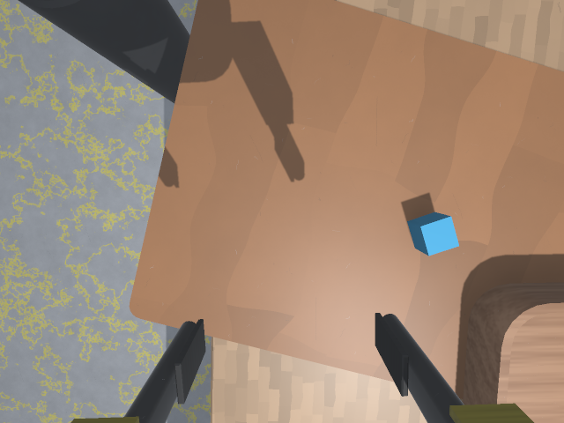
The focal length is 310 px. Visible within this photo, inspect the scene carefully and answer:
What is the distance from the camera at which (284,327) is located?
25.5 cm

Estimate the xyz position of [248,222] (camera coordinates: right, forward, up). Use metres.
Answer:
(-0.026, 0.244, -0.009)

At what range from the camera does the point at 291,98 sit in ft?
0.761

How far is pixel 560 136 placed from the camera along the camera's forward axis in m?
0.239

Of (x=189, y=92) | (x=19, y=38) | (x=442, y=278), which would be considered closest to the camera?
(x=189, y=92)

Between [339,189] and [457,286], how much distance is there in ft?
0.419

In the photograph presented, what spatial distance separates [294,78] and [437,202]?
147 millimetres

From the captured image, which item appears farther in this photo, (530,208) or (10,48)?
(10,48)

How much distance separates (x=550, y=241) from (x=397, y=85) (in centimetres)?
17.7

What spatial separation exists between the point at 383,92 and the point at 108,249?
1113 millimetres

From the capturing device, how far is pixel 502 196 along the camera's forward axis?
24.4 centimetres

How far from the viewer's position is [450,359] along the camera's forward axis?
26.2 centimetres

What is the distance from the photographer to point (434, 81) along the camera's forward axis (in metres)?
0.232

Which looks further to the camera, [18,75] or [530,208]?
[18,75]

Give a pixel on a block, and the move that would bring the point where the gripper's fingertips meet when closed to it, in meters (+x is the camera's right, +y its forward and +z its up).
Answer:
(433, 233), offset (0.106, 0.080, 0.040)

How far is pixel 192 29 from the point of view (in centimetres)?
22.4

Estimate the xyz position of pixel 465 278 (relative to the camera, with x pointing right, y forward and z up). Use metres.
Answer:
(0.151, 0.253, -0.055)

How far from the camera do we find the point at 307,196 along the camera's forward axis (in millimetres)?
242
